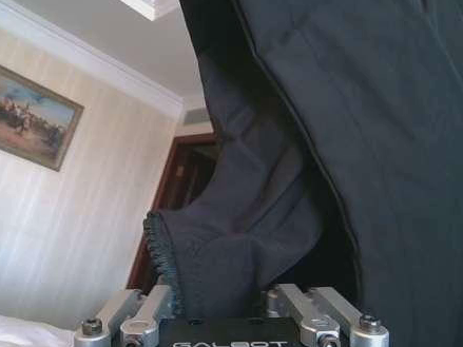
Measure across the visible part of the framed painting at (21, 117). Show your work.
Physical size ≈ 60.0 cm
Edges: (8, 151), (35, 83)
Apparent size = √((35 − 8)² + (151 − 83)²) = 73 px
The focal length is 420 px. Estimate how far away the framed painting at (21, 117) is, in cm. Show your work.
Distance = focal length × physical size / apparent size = 420 × 60.0 / 73 = 345.2 cm
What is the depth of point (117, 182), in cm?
390.1
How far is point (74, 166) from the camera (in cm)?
365.3
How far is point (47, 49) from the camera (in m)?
3.479
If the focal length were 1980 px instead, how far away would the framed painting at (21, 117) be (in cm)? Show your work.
Distance = focal length × physical size / apparent size = 1980 × 60.0 / 73 = 1627.4 cm
